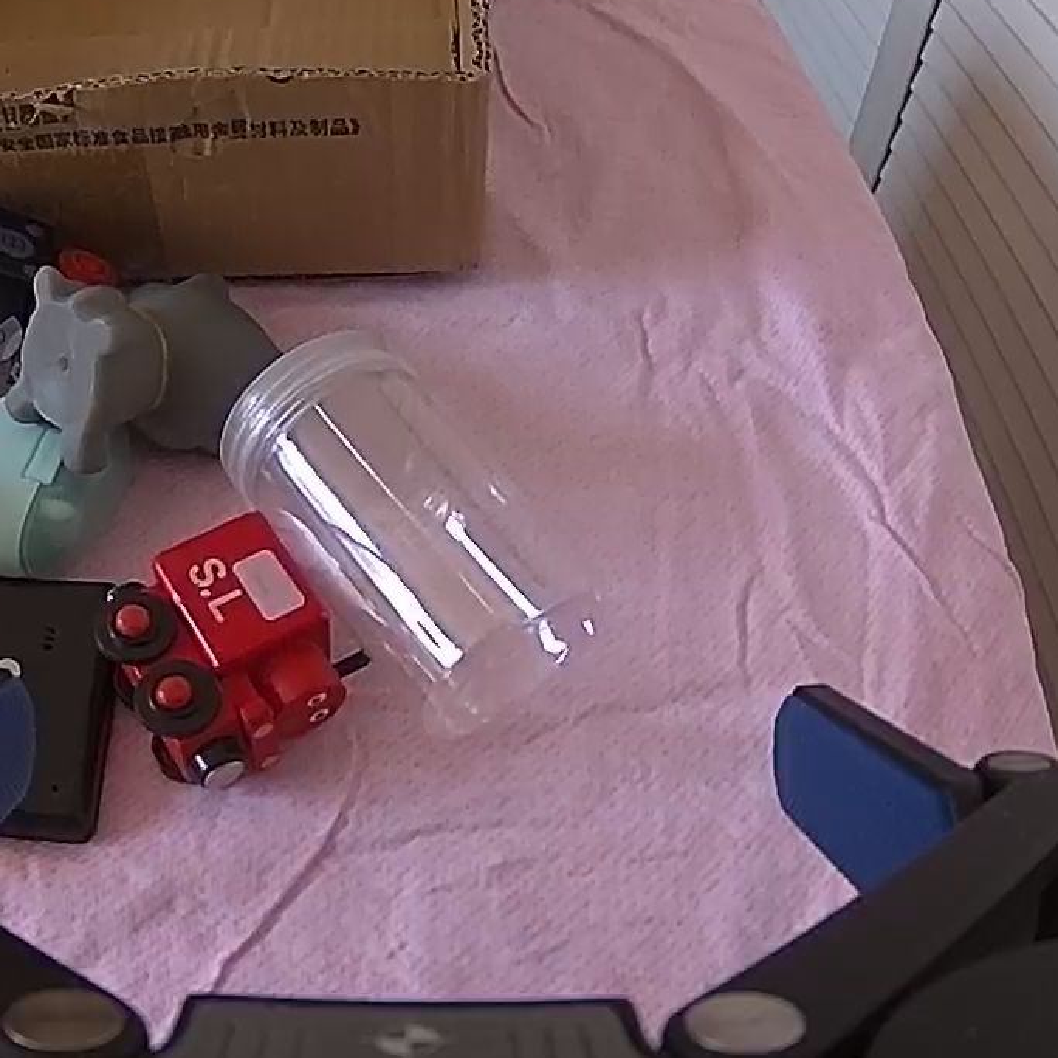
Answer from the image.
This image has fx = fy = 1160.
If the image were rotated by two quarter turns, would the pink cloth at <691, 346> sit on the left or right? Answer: left
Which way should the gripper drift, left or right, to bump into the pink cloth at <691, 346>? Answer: right
